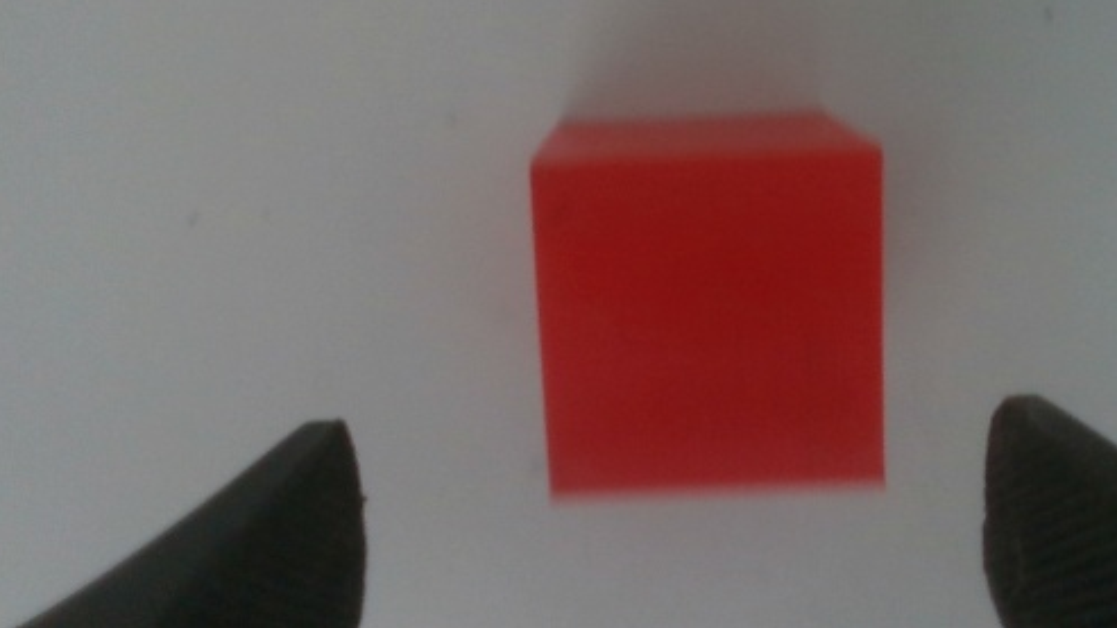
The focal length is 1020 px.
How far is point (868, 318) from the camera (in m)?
0.147
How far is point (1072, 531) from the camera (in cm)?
9.6
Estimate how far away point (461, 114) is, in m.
0.186
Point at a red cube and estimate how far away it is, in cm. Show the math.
Pixel: (712, 309)
Edge pixels: (538, 310), (882, 296)
Apparent size = √((882 - 538)² + (310 - 296)²) = 344 px
Real size ≈ 4.9 cm
Distance = focal length · real size / apparent size = 1020 · 4.9 / 344 = 14.5 cm
